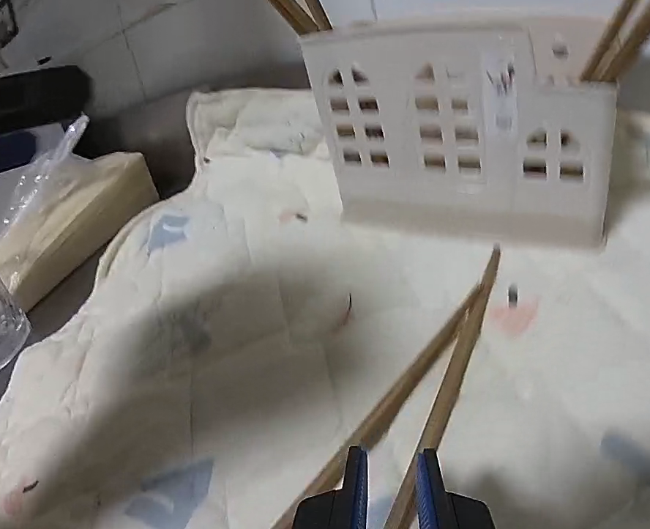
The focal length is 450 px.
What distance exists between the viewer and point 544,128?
8.74 inches

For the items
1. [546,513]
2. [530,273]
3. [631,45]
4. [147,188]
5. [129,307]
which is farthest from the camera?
[147,188]

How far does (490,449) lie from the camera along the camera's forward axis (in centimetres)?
15.7

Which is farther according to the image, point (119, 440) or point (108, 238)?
point (108, 238)

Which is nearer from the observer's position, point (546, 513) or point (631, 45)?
point (546, 513)

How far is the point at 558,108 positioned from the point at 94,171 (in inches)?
19.69

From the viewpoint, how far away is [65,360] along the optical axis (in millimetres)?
285

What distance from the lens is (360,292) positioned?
0.869 feet

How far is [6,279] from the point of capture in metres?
0.376

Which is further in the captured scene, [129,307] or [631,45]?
[129,307]

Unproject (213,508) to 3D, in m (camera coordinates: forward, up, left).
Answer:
(0.166, -0.100, 0.050)

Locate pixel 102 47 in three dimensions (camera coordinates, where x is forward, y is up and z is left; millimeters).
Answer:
(518, 311, 312)

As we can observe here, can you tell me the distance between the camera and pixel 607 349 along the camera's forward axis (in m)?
0.182

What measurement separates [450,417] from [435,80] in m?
0.181

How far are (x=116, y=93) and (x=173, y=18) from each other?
16.2 cm

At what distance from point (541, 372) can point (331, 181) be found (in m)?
0.265

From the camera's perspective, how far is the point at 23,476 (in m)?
0.203

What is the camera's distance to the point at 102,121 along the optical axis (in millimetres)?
569

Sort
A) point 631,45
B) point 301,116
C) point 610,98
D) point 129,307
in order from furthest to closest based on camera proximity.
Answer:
1. point 301,116
2. point 129,307
3. point 610,98
4. point 631,45

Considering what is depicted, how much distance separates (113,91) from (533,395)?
2.070 feet

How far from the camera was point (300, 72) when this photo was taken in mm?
401

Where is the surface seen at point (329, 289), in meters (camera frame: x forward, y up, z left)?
(0.275, -0.015, -0.002)

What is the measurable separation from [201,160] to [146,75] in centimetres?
16.8
